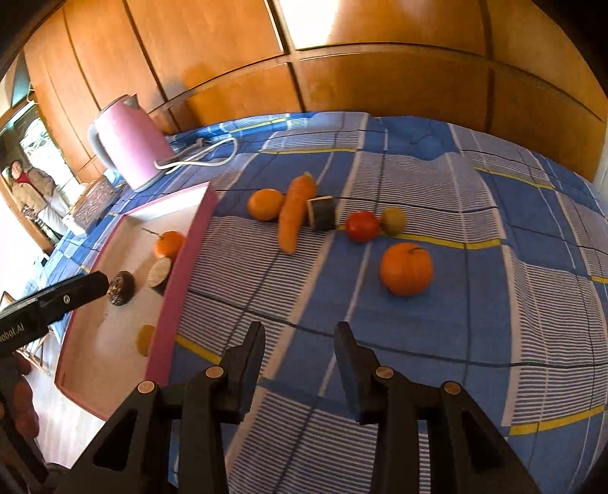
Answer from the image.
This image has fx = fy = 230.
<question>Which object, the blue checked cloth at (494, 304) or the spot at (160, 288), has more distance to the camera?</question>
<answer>spot at (160, 288)</answer>
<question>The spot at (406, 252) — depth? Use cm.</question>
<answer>15.1</answer>
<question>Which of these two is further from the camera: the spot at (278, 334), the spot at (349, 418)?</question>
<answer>spot at (278, 334)</answer>
